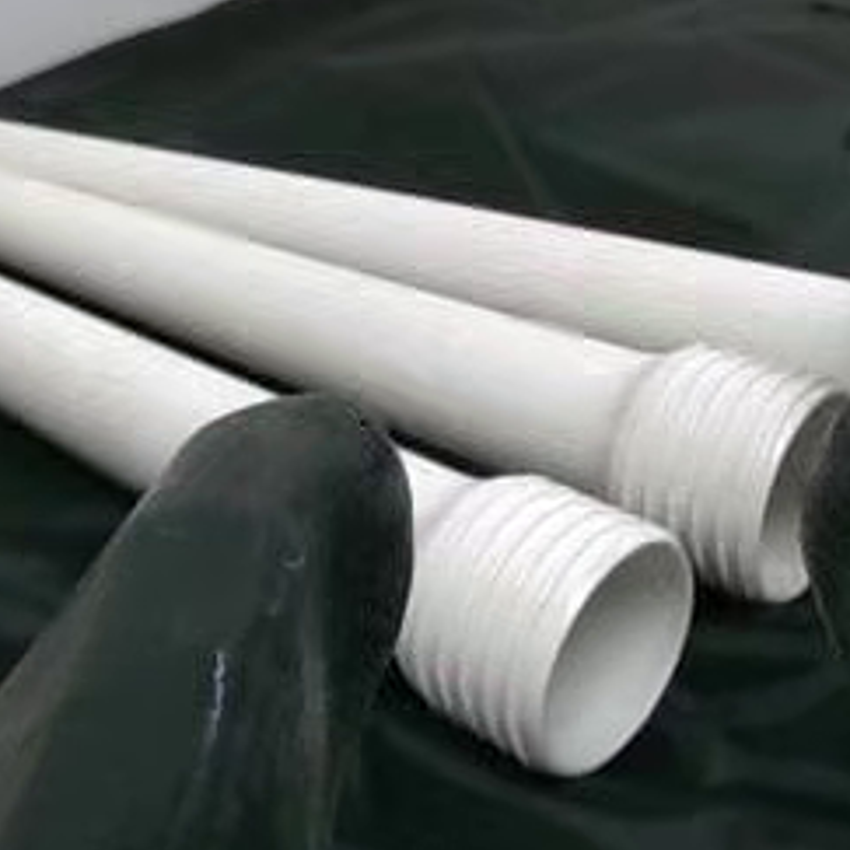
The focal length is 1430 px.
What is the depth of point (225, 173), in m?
0.466
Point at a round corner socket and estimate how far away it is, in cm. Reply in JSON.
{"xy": [547, 620], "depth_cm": 25.0}
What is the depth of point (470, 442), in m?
0.342
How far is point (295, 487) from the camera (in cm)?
8.2
